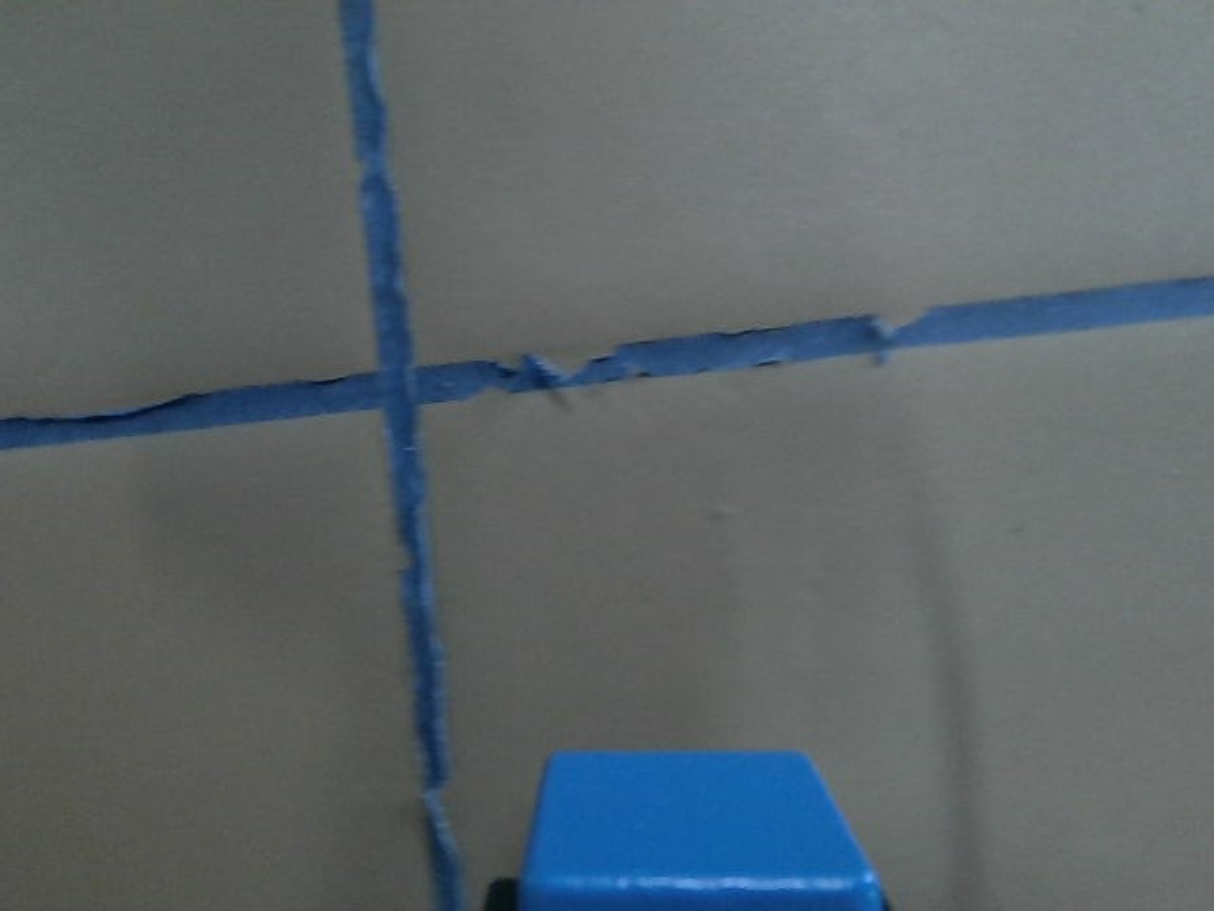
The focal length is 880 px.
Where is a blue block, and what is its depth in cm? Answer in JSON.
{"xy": [634, 830], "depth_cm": 13.3}
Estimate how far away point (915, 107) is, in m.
0.23
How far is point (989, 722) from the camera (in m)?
0.22
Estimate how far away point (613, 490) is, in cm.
22.6
